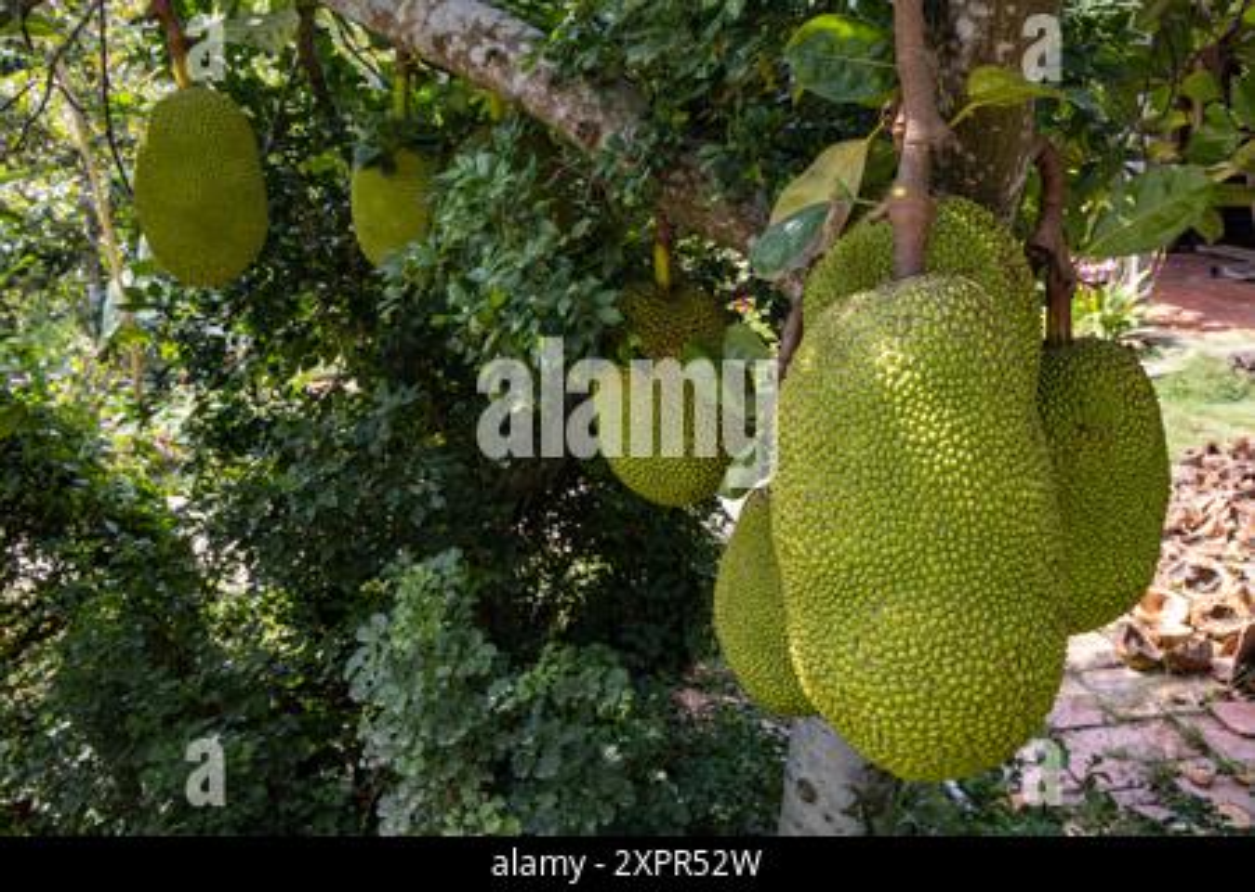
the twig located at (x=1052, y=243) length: 0.21 meters
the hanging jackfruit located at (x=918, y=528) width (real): 0.24 meters
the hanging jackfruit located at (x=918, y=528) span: 0.42 meters
